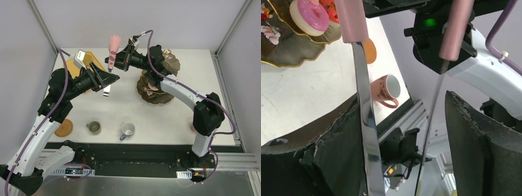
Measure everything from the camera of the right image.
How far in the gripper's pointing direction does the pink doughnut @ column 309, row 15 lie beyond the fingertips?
22.4 cm.
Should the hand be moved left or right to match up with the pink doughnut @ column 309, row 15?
Left.
